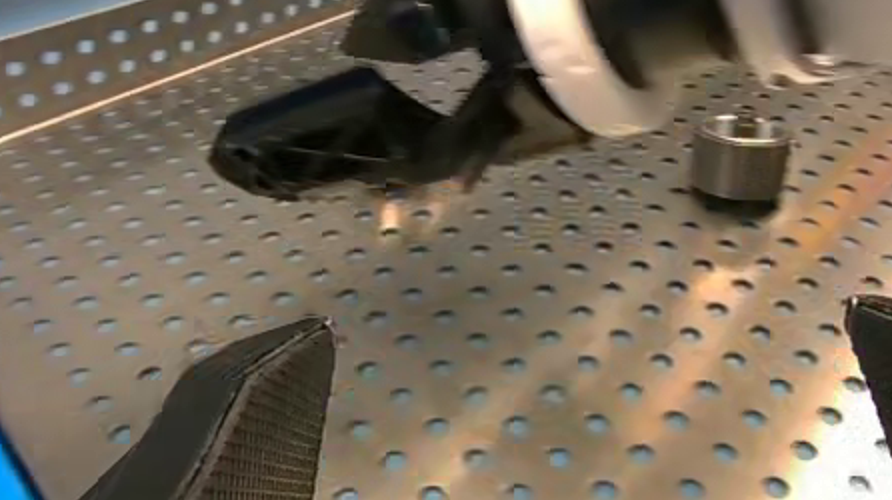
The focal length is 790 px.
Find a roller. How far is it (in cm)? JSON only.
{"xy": [739, 159], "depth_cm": 28.6}
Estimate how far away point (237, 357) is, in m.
0.086
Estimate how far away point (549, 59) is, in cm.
15.8
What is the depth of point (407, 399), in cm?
23.1
